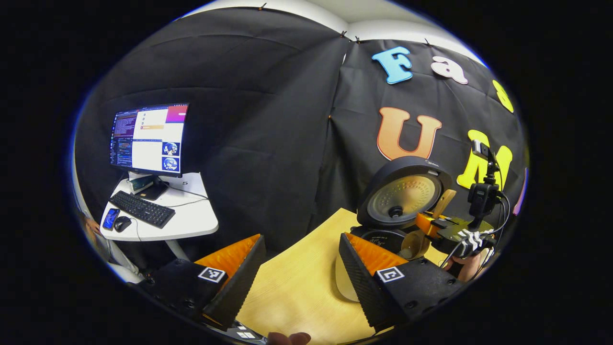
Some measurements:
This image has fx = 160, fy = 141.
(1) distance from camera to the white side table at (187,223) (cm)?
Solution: Around 31.6cm.
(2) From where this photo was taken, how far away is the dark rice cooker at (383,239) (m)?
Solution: Around 0.344m.
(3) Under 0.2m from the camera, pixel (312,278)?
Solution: No.
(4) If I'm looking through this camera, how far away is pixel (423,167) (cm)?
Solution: Around 20.7cm.
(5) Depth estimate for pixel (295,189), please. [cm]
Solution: Around 83.5cm.
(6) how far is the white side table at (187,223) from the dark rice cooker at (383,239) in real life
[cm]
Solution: Around 56.1cm.
